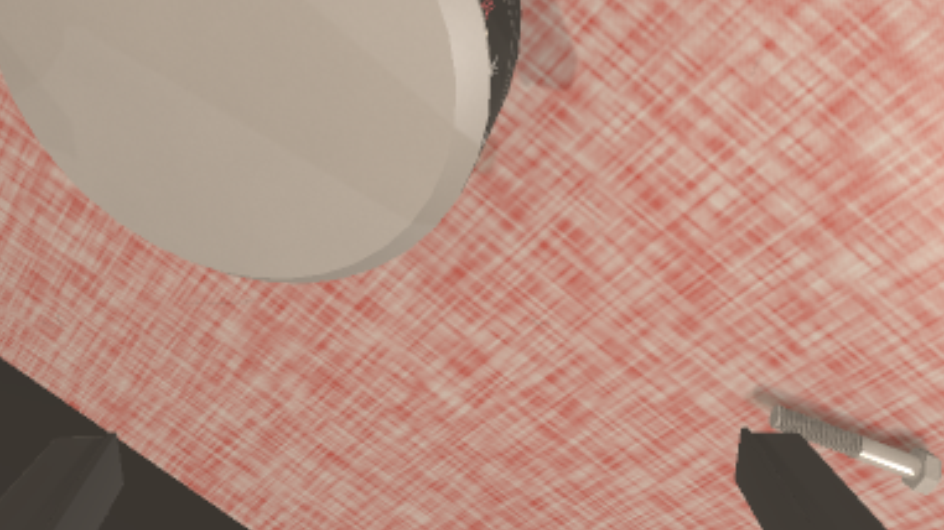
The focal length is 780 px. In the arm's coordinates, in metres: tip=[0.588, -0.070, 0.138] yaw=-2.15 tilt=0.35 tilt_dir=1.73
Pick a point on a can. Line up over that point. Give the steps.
Can: at (251, 6)
Going straight down, the gripper lands at: (515, 203)
Error right in the picture ≈ -0.034 m
Error up in the picture ≈ 0.048 m
Picture right, in the arm's axes = (cos(yaw), sin(yaw)) = (cos(-2.15), sin(-2.15)) = (-0.547, -0.837)
Picture up, in the arm's axes = (-sin(yaw), cos(yaw)) = (0.837, -0.547)
Move = error right × picture right + error up × picture up = -0.034 × (-0.547, -0.837) + 0.048 × (0.837, -0.547) = (0.059, 0.002) m
New position = tip + move = (0.588, -0.070) + (0.059, 0.002) = (0.647, -0.068) m
Distance to move = √(0.059² + 0.002²) = 0.059 m
Lined up before moving (within 0.02 m)? 0.059 ≥ 0.02, so no
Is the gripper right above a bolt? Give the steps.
Bolt: at (868, 449)
Going straight down, the gripper lands at: (515, 203)
Error right in the picture ≈ 0.076 m
Error up in the picture ≈ -0.043 m
Picture right, in the arm's axes = (cos(yaw), sin(yaw)) = (cos(-2.15), sin(-2.15)) = (-0.547, -0.837)
Picture up, in the arm's axes = (-sin(yaw), cos(yaw)) = (0.837, -0.547)
Move = error right × picture right + error up × picture up = 0.076 × (-0.547, -0.837) + (-0.043) × (0.837, -0.547) = (-0.078, -0.040) m
New position = tip + move = (0.588, -0.070) + (-0.078, -0.040) = (0.510, -0.110) m
Distance to move = √((-0.078)² + (-0.040)²) = 0.088 m
Lined up (within 0.02 m)? 0.088 ≥ 0.02, so no
